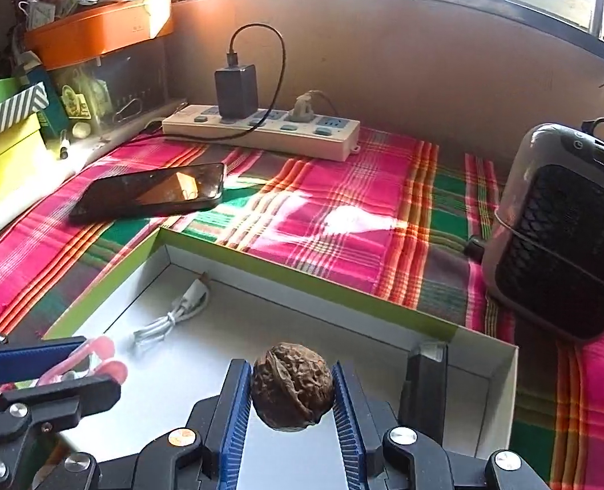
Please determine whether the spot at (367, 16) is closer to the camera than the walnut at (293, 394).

no

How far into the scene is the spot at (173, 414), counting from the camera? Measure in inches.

around 6.4 inches

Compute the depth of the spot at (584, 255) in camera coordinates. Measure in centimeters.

around 16.1 centimeters

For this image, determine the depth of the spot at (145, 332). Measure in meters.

around 0.194 meters

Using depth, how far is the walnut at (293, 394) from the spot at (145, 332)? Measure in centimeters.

around 13.3 centimeters

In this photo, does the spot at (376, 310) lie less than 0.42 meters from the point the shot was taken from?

yes

